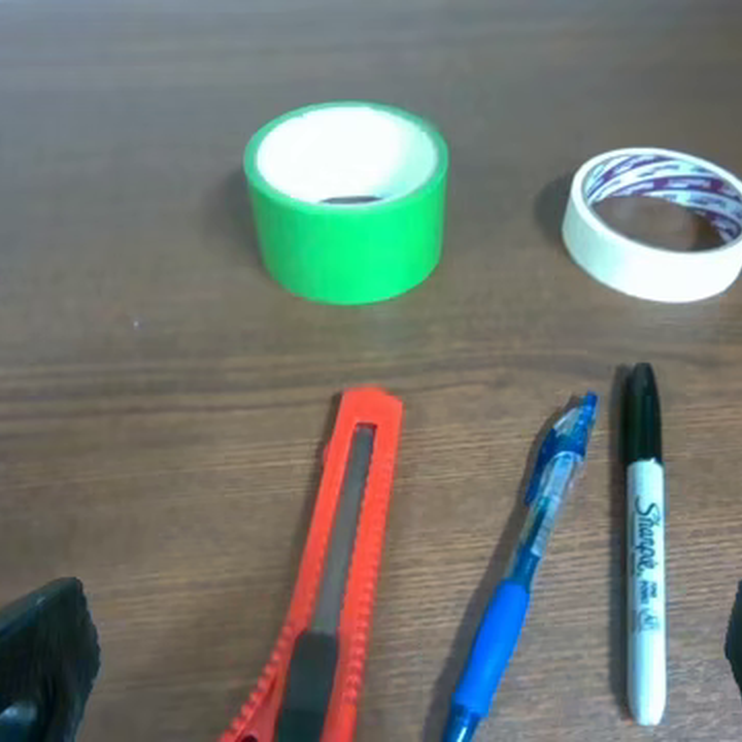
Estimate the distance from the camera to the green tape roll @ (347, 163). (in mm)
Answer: 339
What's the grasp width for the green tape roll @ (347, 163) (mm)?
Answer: 81
